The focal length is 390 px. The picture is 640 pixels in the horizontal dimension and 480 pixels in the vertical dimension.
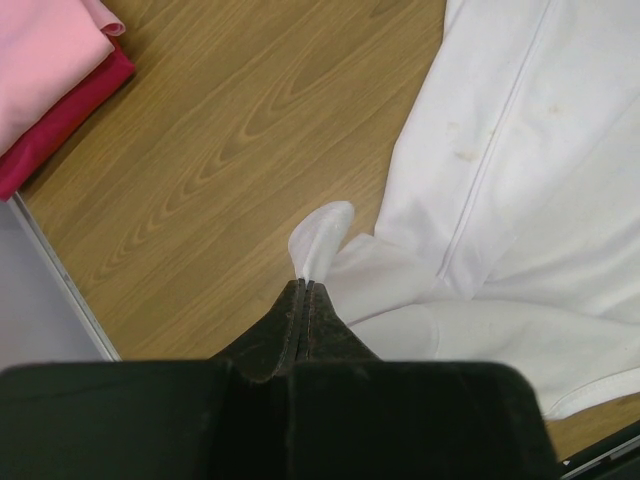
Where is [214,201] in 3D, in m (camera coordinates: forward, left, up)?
(0.381, 0.106, 0.043)

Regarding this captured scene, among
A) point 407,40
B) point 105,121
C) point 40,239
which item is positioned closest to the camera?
point 407,40

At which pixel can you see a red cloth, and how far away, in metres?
[70, 119], 0.384 metres

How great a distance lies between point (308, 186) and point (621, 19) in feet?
0.901

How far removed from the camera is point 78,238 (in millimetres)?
420

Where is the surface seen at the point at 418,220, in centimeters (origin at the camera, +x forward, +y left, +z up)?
(33.3, -8.1, 2.1)

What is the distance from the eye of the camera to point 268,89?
365mm

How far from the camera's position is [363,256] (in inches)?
12.80

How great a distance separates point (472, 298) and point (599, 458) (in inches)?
6.33

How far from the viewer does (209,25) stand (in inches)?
14.84

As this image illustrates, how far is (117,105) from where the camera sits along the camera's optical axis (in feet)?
1.324

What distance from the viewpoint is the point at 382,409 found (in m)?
0.031

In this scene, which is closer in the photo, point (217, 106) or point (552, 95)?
point (552, 95)

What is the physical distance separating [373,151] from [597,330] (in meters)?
0.219

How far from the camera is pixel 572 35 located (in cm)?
30.3

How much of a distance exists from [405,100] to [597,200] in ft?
0.565

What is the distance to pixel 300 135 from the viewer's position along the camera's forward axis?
359 mm

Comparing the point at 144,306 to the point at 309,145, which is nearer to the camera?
the point at 309,145
